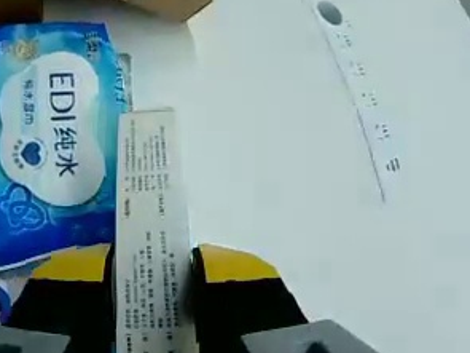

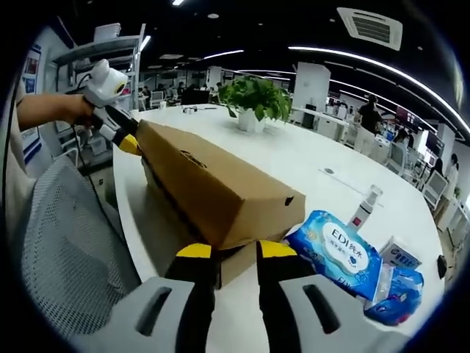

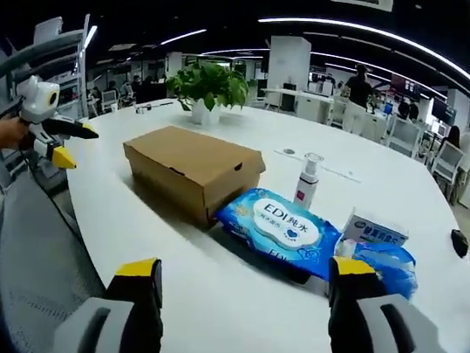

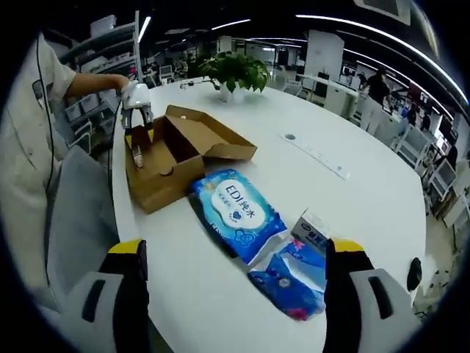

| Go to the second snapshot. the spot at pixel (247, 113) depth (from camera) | 71.5 cm |
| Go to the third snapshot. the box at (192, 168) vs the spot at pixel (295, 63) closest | the box at (192, 168) |
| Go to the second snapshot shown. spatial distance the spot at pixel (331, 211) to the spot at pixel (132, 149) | 43.6 cm |
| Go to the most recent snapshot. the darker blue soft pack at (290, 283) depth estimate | 15.9 cm |
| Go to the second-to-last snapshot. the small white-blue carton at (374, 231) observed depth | 22.2 cm |
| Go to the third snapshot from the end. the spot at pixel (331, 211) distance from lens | 30.8 cm |
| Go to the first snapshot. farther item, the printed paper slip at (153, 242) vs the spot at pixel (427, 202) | the spot at pixel (427, 202) |
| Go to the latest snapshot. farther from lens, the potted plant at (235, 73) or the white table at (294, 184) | the potted plant |
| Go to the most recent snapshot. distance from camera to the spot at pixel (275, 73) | 428.6 cm |
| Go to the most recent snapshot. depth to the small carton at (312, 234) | 22.2 cm |
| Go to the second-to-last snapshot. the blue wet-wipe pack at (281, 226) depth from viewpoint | 25.0 cm |
